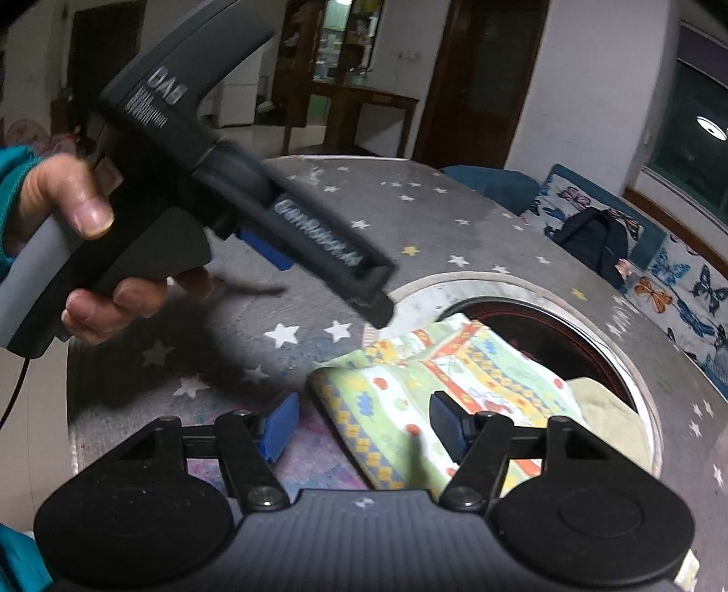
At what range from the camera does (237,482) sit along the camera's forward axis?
0.060 m

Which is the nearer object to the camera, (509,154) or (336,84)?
(509,154)

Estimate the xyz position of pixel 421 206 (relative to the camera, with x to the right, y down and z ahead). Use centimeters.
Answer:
(9.3, -17.2, 51.7)

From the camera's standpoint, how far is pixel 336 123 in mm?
2599

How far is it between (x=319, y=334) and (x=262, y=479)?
0.643 ft

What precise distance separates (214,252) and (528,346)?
1.063 feet

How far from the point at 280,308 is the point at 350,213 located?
22.0 cm

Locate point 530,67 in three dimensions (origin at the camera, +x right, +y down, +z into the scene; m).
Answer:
(1.083, -1.604, 1.553)

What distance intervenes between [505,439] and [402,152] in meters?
2.964

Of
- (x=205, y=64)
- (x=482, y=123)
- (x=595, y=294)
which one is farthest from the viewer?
(x=482, y=123)

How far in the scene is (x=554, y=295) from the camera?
1.267 ft

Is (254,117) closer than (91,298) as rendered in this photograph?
No

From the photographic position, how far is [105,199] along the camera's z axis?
101mm

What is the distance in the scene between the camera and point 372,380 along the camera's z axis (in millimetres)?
203

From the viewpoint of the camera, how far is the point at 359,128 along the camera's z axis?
2.922 m

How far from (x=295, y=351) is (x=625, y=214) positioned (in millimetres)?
1860

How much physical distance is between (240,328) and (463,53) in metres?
2.885

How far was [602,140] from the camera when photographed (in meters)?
1.393

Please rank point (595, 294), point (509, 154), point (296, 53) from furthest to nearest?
point (296, 53) > point (509, 154) > point (595, 294)

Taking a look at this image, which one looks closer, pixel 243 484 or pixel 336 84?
pixel 243 484

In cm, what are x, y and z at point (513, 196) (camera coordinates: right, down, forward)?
(74.6, -59.2, 149.7)

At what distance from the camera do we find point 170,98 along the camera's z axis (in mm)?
86

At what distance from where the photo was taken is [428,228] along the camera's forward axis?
1.479ft
